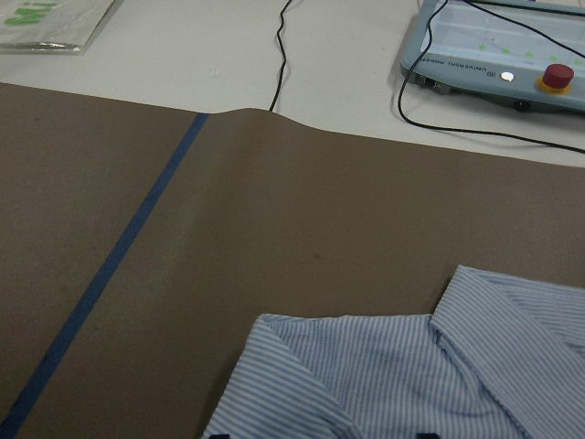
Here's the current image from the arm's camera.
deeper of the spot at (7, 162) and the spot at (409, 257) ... The spot at (7, 162)
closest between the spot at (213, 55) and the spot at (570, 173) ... The spot at (570, 173)
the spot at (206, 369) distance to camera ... 22 centimeters
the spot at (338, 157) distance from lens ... 31 centimeters
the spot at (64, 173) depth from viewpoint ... 31 centimeters
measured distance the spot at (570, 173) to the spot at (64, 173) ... 36 centimeters
